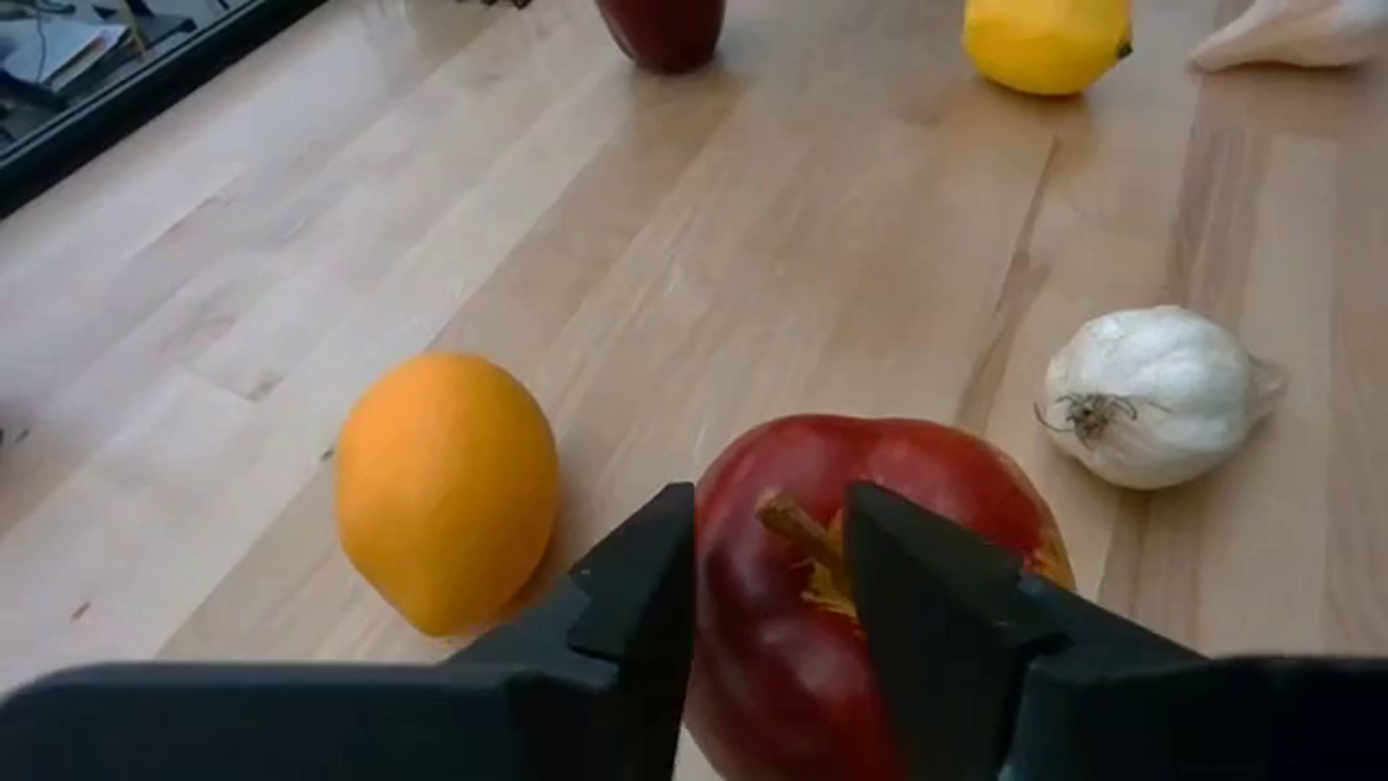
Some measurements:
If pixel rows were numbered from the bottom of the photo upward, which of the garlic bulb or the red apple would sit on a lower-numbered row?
the red apple

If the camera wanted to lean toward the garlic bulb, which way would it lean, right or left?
right

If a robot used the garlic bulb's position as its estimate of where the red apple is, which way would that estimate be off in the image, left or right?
right

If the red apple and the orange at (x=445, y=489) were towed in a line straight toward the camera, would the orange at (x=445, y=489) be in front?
no

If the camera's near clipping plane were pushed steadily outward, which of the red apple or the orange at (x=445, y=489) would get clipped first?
the red apple

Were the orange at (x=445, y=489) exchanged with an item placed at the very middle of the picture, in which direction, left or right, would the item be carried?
left

